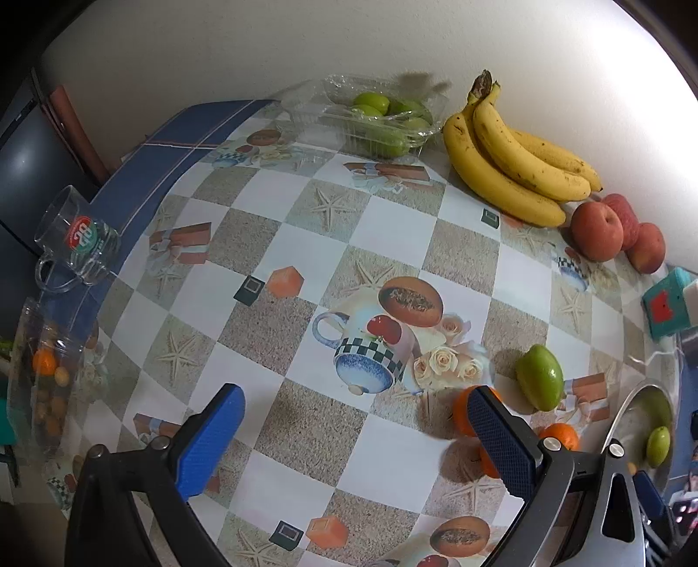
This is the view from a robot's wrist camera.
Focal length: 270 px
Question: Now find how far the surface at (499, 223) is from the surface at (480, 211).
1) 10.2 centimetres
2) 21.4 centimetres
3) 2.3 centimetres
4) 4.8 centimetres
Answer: 3

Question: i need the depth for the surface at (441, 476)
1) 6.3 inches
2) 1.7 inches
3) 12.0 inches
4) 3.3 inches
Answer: 1

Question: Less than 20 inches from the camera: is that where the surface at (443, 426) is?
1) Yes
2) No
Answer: 1

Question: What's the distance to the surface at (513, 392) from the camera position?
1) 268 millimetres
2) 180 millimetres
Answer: 2

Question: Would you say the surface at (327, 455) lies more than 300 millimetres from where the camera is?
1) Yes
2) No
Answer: 2

